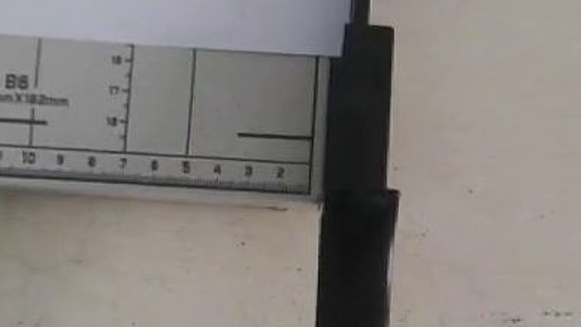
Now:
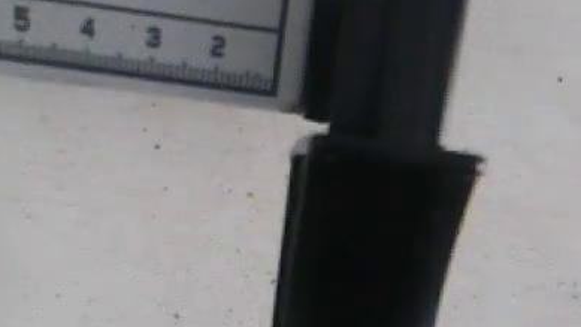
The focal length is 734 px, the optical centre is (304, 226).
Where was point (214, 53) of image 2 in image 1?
[278, 176]
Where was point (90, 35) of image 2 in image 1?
[218, 172]
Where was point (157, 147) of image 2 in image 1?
[244, 244]
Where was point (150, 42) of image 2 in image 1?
[247, 174]
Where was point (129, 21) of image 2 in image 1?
[237, 165]
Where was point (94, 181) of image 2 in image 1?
[208, 267]
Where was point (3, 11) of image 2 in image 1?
[177, 164]
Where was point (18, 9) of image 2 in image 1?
[184, 162]
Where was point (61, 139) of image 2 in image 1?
[190, 244]
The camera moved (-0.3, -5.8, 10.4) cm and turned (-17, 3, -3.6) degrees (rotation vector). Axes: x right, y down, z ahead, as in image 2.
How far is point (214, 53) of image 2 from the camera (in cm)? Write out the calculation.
Match in image 1: (278, 176)
Lens distortion: small
Without the rotation = (278, 176) rotated by (17, -3, 3.6) degrees = (247, -58)
Parallax in y = -58 - 53 = -111 px
Pixels from centre = -58 - 226 = -284 px
Depth = (focal length × move down - pixels from centre × move ahead) / parallax = (734 × (-5.8) - (-284) × 10.4) / (-111) = (-4257.2 - (-2953.6)) / (-111) = -1303.6 / (-111) = 11.7 cm
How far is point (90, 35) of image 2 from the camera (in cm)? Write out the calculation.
Match in image 1: (218, 172)
Lens distortion: small
Without the rotation = (218, 172) rotated by (17, -3, 3.6) degrees = (182, -67)
Parallax in y = -67 - 35 = -102 px
Pixels from centre = -67 - 226 = -293 px
Depth = (focal length × move down - pixels from centre × move ahead) / parallax = (734 × (-5.8) - (-293) × 10.4) / (-102) = (-4257.2 - (-3047.2)) / (-102) = -1210 / (-102) = 11.9 cm
